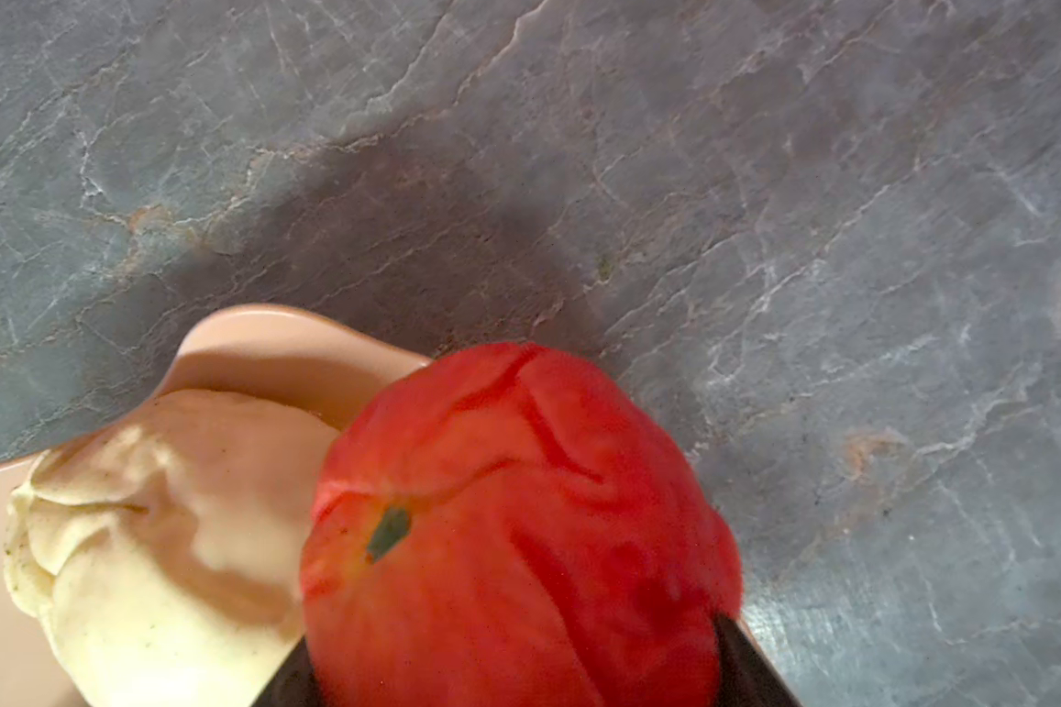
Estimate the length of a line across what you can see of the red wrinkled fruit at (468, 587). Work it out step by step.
Physical size ≈ 5.7 cm
Endpoints: (304, 549), (716, 646)
Apparent size = √((716 - 304)² + (646 - 549)²) = 423 px
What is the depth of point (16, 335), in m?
0.225
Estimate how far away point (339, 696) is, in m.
0.078
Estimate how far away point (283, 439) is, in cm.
14.2
